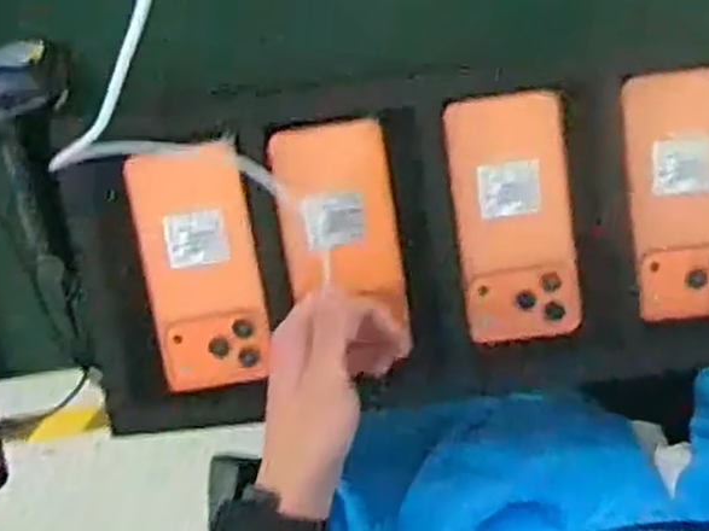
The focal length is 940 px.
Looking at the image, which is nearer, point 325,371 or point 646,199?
point 325,371

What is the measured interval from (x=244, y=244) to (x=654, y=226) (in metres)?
0.277

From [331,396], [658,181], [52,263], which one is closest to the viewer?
[331,396]

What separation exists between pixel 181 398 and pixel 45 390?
0.167m

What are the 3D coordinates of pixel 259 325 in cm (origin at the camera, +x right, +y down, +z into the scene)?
(-6.5, 4.1, 64.4)

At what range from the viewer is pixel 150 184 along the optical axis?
634 mm

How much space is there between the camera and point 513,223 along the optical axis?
630 millimetres

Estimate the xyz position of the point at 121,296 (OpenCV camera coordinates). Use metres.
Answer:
(-0.160, 0.021, 0.649)

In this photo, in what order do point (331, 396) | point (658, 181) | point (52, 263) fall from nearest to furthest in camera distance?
point (331, 396) < point (658, 181) < point (52, 263)

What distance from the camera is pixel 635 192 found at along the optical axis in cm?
62.4

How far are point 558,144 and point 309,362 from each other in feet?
0.737

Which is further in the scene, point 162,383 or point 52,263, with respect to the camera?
point 52,263

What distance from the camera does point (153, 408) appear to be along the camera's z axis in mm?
653

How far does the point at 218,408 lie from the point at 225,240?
0.118 metres

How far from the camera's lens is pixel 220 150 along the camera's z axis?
2.077 ft

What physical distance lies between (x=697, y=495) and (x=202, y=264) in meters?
0.357

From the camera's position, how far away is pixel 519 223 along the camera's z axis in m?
0.630

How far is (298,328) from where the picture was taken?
55.3cm

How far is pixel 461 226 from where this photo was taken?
632mm

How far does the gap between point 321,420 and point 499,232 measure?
0.189 meters

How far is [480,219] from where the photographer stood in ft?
2.068

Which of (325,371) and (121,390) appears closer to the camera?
(325,371)

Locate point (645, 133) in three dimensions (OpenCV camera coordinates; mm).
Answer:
(193, -88, 617)
